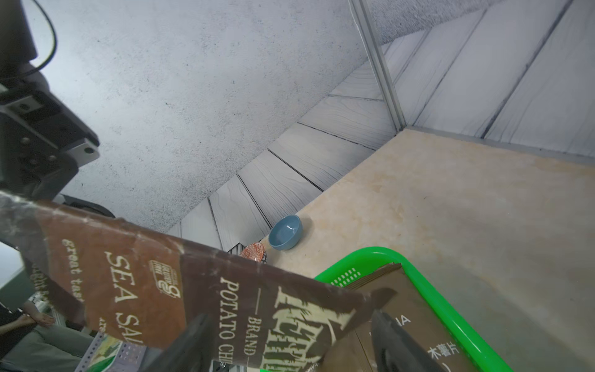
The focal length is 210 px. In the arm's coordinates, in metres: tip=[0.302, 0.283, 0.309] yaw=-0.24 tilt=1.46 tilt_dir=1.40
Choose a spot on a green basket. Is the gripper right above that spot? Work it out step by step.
Green basket: at (360, 262)
Spot straight below the gripper: below the image
Error right in the image ≈ -0.005 m
Error up in the image ≈ 0.182 m
Image right, in the arm's axes = (cos(yaw), sin(yaw)) = (cos(-0.24), sin(-0.24)) = (0.971, -0.238)
Image up, in the arm's axes = (-sin(yaw), cos(yaw)) = (0.238, 0.971)
Move = error right × image right + error up × image up = -0.005 × (0.971, -0.238) + 0.182 × (0.238, 0.971) = (0.038, 0.178) m
New position = tip + move = (0.302, 0.283) + (0.038, 0.178) = (0.340, 0.461) m
Distance to move = √(0.038² + 0.178²) = 0.182 m
Lined up (within 0.02 m)? 0.182 ≥ 0.02, so no
